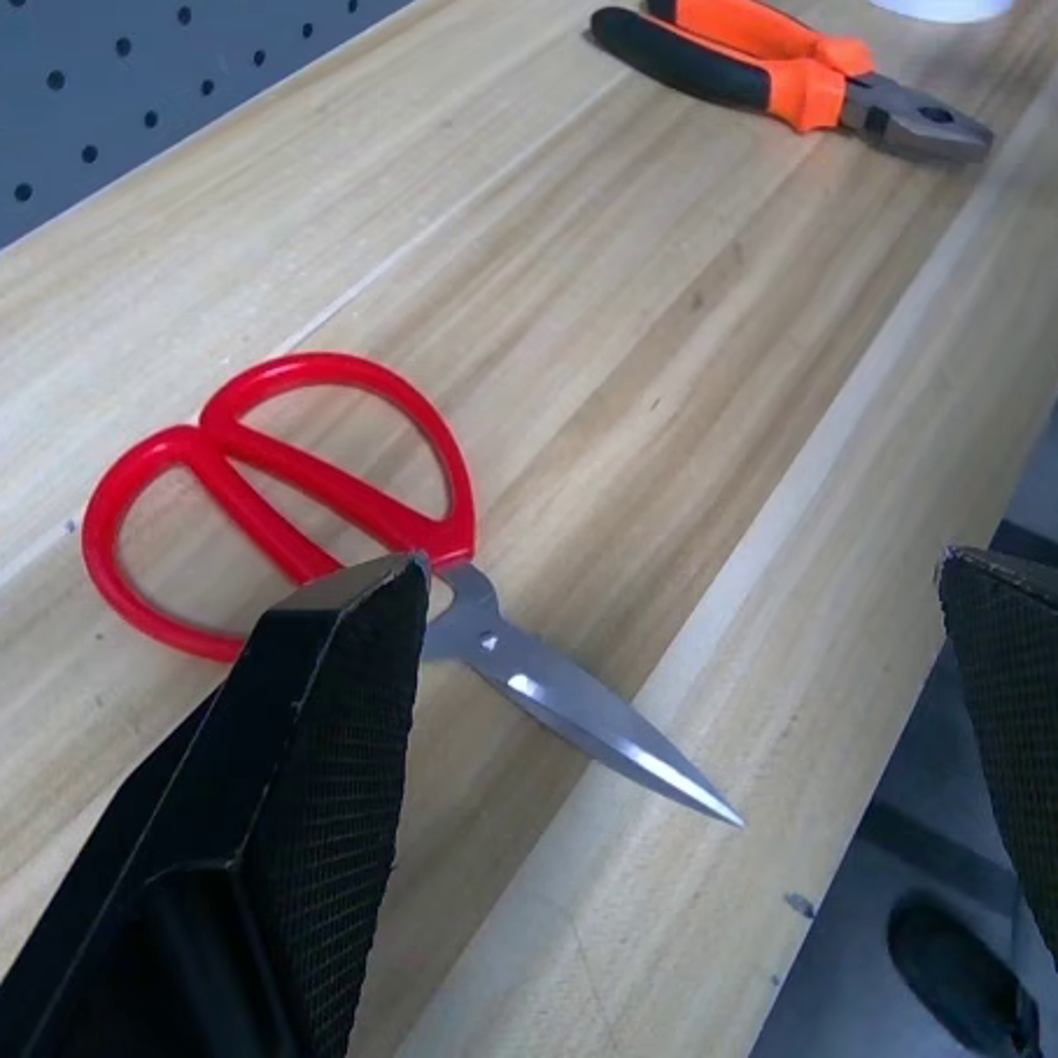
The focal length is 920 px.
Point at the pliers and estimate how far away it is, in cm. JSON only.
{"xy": [707, 43], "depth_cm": 33.4}
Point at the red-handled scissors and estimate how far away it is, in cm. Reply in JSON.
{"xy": [469, 632], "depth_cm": 20.7}
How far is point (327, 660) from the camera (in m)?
0.075
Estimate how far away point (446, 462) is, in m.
0.234
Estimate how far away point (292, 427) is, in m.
0.243
